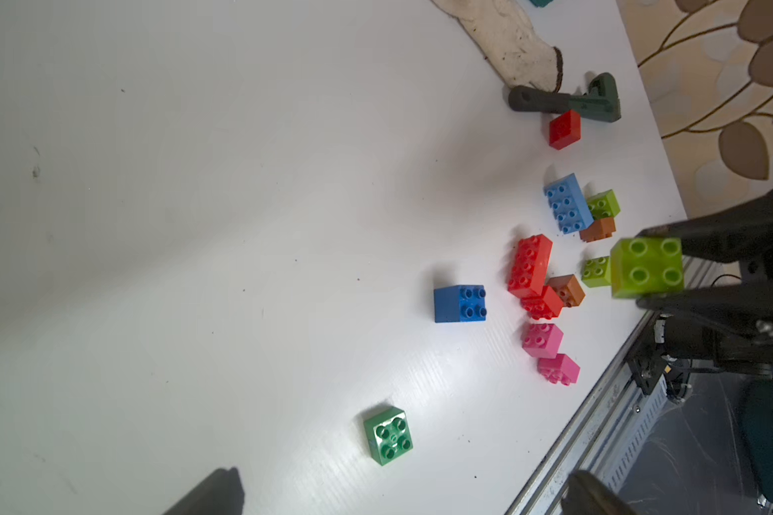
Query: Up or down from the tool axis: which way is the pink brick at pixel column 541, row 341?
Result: down
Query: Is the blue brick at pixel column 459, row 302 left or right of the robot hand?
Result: right
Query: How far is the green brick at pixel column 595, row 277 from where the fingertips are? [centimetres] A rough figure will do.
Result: 43
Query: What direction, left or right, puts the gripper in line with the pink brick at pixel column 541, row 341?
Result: right
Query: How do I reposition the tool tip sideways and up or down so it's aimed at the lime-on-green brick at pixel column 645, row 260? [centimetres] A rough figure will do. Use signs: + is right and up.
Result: [15, 1]
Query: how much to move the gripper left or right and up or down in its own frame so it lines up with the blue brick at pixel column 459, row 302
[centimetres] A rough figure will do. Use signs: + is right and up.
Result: [5, -5]
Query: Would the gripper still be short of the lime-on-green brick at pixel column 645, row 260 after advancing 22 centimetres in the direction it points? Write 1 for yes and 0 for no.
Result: 0
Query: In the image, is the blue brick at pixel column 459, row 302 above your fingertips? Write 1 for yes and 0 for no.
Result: 1
